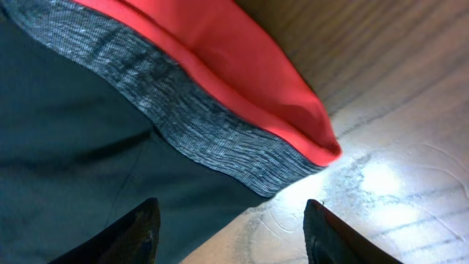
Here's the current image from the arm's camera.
How far from the tips of my gripper is the black cloth at (89, 160)? Tell me briefly. Answer: Roughly 0.122 m.
